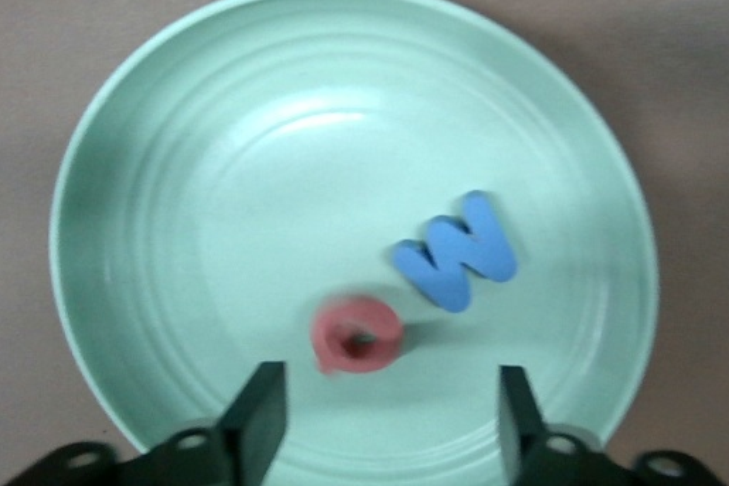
> Suppose a toy car drives from the plate @ (x=181, y=165) straight to the photo's right side. Does it have to cross the middle of the photo?
Yes
> To set a cup down right next to the plate @ (x=181, y=165), which side of the image should it go on, right or left?
Left
